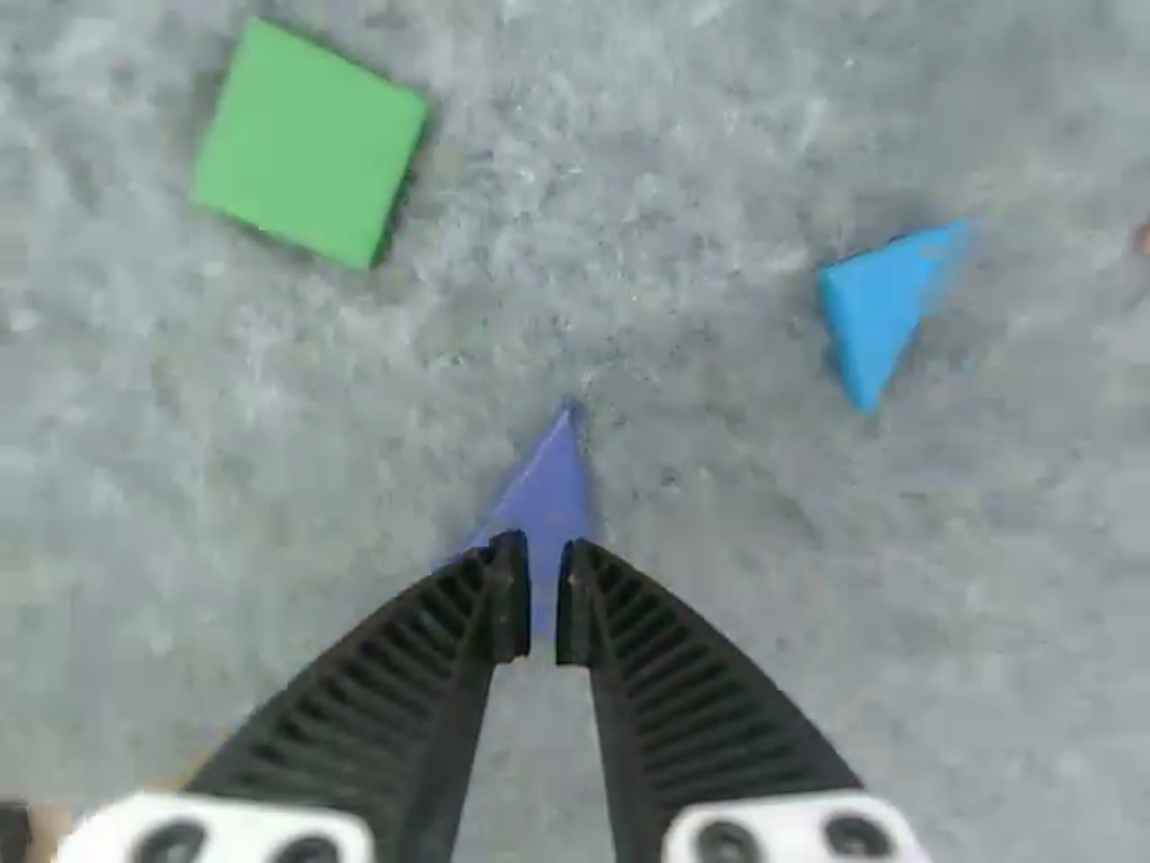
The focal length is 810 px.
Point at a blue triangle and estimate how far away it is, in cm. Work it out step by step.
Location: (884, 306)
Edge pixels: (827, 265), (919, 318)
Size in pixels = √((919 − 827)² + (318 − 265)²) = 106 px
Physical size ≈ 2.5 cm
Distance = focal length × physical size / size in pixels = 810 × 2.5 / 106 = 19.1 cm
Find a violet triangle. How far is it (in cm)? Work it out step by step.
Location: (552, 482)
Edge pixels: (496, 498), (591, 532)
Size in pixels = √((591 − 496)² + (532 − 498)²) = 101 px
Physical size ≈ 2.4 cm
Distance = focal length × physical size / size in pixels = 810 × 2.4 / 101 = 19.2 cm
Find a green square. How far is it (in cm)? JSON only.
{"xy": [309, 142], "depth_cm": 15.7}
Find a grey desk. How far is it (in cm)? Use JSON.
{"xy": [164, 468], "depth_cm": 17.3}
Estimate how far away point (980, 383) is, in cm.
20.7
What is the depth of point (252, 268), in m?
0.167
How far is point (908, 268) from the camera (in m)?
0.185
